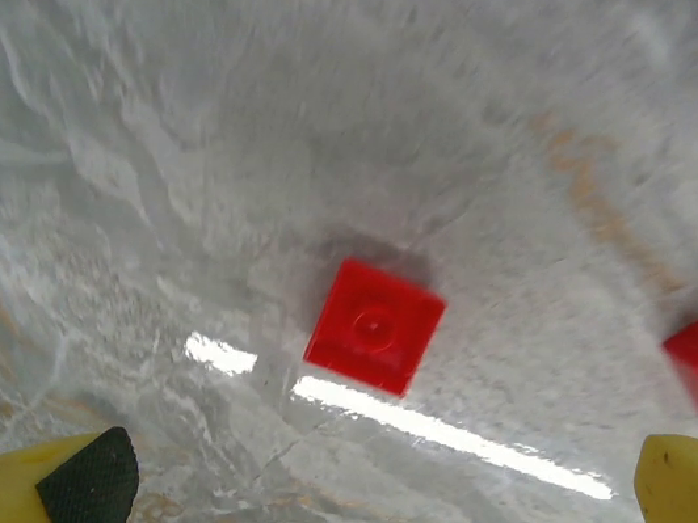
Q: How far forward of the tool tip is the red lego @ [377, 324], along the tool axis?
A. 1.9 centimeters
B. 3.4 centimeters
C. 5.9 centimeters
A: C
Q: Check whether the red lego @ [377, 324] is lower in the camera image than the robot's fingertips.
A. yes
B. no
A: B
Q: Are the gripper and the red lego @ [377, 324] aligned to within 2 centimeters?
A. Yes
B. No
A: A
